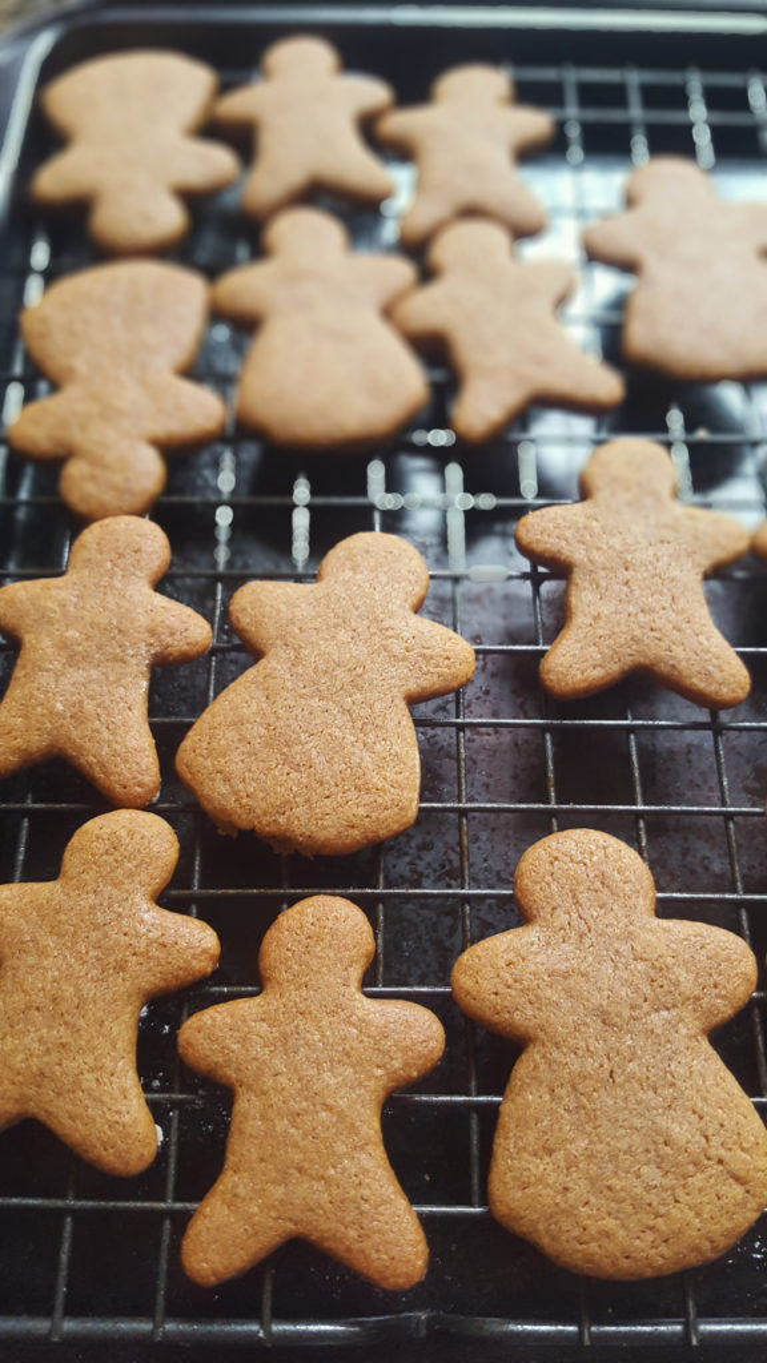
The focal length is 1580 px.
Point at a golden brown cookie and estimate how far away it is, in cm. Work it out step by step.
Location: (310, 1105)
Endpoints: (305, 1237), (321, 896)
Size in pixels = sqrt((321 - 305)^2 + (1237 - 896)^2) = 341 px
Physical size: about 7.8 cm
Depth = focal length * physical size / size in pixels = 1580 * 7.8 / 341 = 36.1 cm
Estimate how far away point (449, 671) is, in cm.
40.2
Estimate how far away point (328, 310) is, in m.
0.470
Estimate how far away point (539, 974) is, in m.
0.372
